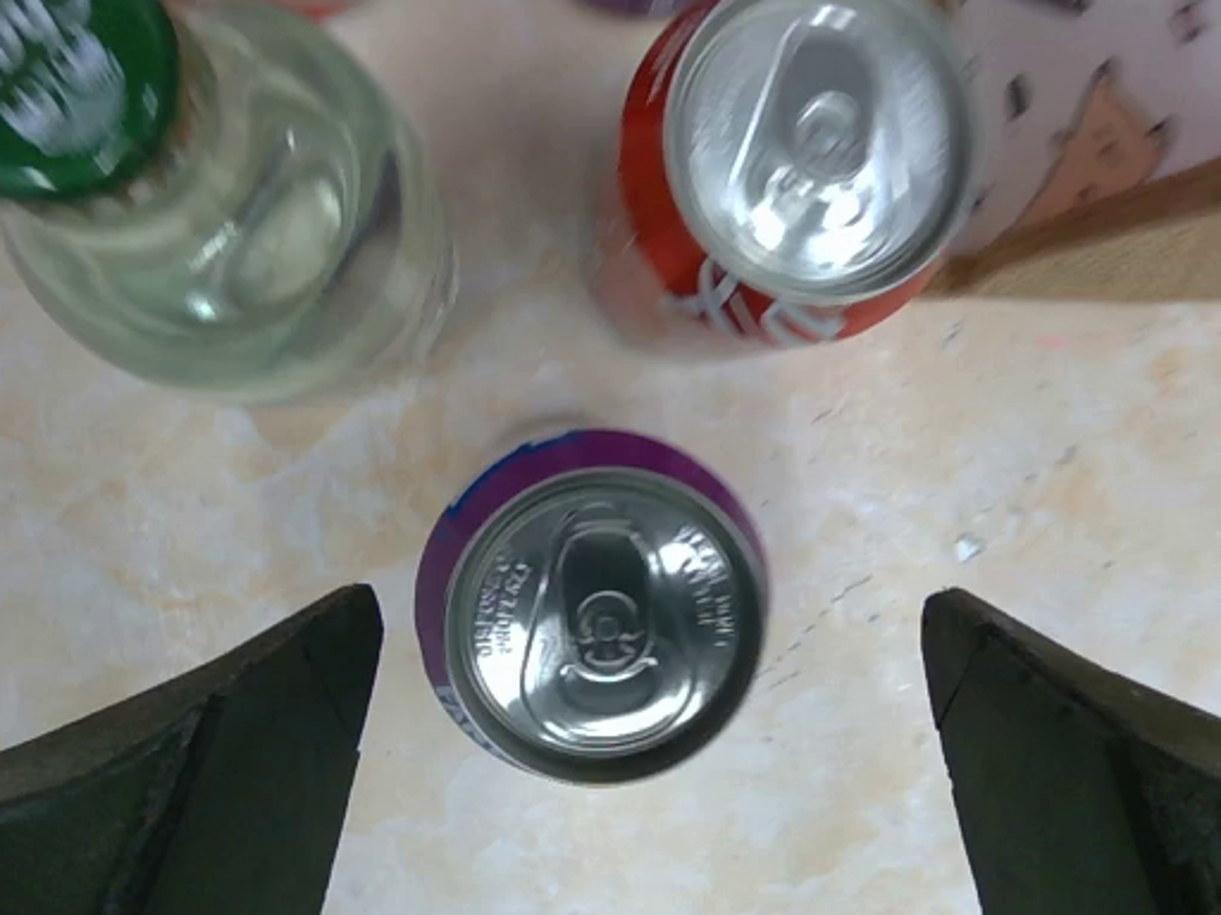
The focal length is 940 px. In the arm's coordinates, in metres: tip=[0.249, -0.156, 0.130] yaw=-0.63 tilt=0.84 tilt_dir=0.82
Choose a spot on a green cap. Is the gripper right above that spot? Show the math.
Green cap: pixel (27, 41)
Where the gripper would land: (649, 609)
Gap right in the picture ≈ -0.066 m
Gap up in the picture ≈ 0.065 m
Picture right, in the arm's axes = (cos(yaw), sin(yaw)) = (cos(-0.63), sin(-0.63)) = (0.808, -0.589)
Picture up, in the arm's axes = (-sin(yaw), cos(yaw)) = (0.589, 0.808)
Move = gap right × picture right + gap up × picture up = -0.066 × (0.808, -0.589) + 0.065 × (0.589, 0.808) = (-0.015, 0.091) m
Goal = tip + move = (0.249, -0.156) + (-0.015, 0.091) = (0.234, -0.065) m
Length of the move = √((-0.015)² + 0.091²) = 0.092 m
Lined up (within 0.02 m)? 0.092 ≥ 0.02, so no
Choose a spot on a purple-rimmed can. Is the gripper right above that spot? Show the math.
Purple-rimmed can: pixel (594, 577)
Where the gripper would land: (649, 609)
Gap right in the picture ≈ -0.009 m
Gap up in the picture ≈ 0.006 m
Picture right, in the arm's axes = (cos(yaw), sin(yaw)) = (cos(-0.63), sin(-0.63)) = (0.808, -0.589)
Picture up, in the arm's axes = (-sin(yaw), cos(yaw)) = (0.589, 0.808)
Move = gap right × picture right + gap up × picture up = -0.009 × (0.808, -0.589) + 0.006 × (0.589, 0.808) = (-0.004, 0.010) m
Goal = tip + move = (0.249, -0.156) + (-0.004, 0.010) = (0.245, -0.146) m
Length of the move = √((-0.004)² + 0.010²) = 0.011 m
Lined up (within 0.02 m)? 0.011 < 0.02, so yes
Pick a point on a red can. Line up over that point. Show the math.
Red can: pixel (790, 189)
Where the gripper would land: (649, 609)
Gap right in the picture ≈ 0.024 m
Gap up in the picture ≈ 0.069 m
Picture right, in the arm's axes = (cos(yaw), sin(yaw)) = (cos(-0.63), sin(-0.63)) = (0.808, -0.589)
Picture up, in the arm's axes = (-sin(yaw), cos(yaw)) = (0.589, 0.808)
Move = gap right × picture right + gap up × picture up = 0.024 × (0.808, -0.589) + 0.069 × (0.589, 0.808) = (0.060, 0.042) m
Goal = tip + move = (0.249, -0.156) + (0.060, 0.042) = (0.309, -0.114) m
Length of the move = √(0.060² + 0.042²) = 0.073 m
Already lined up (within 0.02 m)? 0.073 ≥ 0.02, so no
